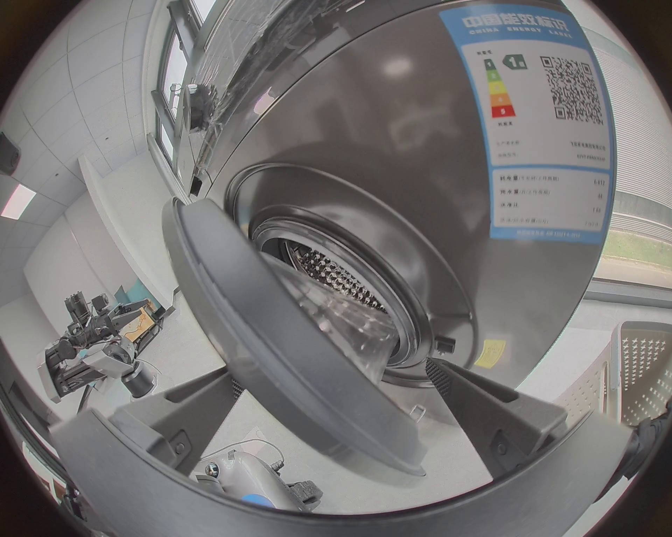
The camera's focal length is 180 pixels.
- the spot at pixel 250,228 distance from lens: 10 in
- the spot at pixel 237,167 ↔ the spot at pixel 436,223 distance: 7 in
- the spot at pixel 328,100 camera range: 3 in
- the spot at pixel 436,223 or the spot at pixel 469,315 farther away: the spot at pixel 469,315
- viewer distance to the spot at pixel 313,238: 7 in
